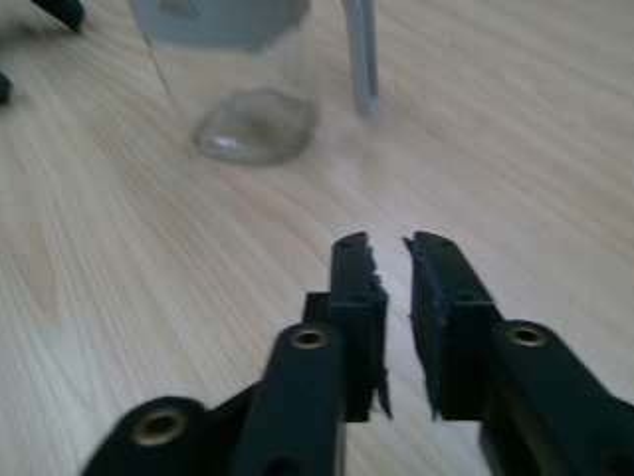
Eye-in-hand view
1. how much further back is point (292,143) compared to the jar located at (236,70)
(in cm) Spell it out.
four centimetres
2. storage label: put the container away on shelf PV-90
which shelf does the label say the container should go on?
shelf PV-90
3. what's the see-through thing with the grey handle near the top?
it looks like a clear jug or pitcher.
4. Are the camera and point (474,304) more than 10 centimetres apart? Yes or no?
no
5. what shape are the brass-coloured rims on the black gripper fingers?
they're round, like little rings.
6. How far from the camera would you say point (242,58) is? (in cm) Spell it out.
twenty centimetres
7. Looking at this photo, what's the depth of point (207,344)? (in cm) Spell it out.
eighteen centimetres
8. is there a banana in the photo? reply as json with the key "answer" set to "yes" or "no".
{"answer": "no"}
